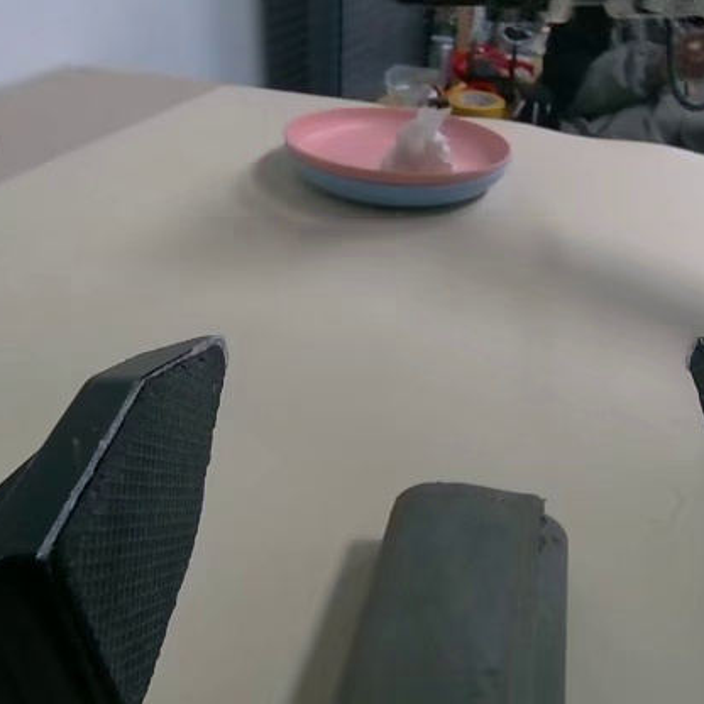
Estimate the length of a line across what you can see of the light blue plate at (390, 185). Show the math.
True size ~ 14.1 cm
Edge pixels: (310, 183), (489, 188)
Size in pixels = sqrt((489 - 310)**2 + (188 - 183)**2) = 179 px
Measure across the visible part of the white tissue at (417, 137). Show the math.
True size ~ 4.3 cm
Edge pixels: (417, 114), (417, 171)
Size in pixels = 171 - 114 = 57 px
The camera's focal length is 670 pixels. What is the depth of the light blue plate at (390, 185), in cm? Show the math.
Depth = focal length * true size / size in pixels = 670 * 14.1 / 179 = 52.8 cm
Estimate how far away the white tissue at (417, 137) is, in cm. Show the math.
Depth = focal length * true size / size in pixels = 670 * 4.3 / 57 = 50.5 cm
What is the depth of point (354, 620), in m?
0.219
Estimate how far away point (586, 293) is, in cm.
41.3
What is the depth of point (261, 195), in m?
0.518
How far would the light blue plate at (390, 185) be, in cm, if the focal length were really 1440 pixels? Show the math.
Depth = focal length * true size / size in pixels = 1440 * 14.1 / 179 = 113.4 cm
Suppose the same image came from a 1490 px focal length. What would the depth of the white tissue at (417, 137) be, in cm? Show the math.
Depth = focal length * true size / size in pixels = 1490 * 4.3 / 57 = 112.4 cm
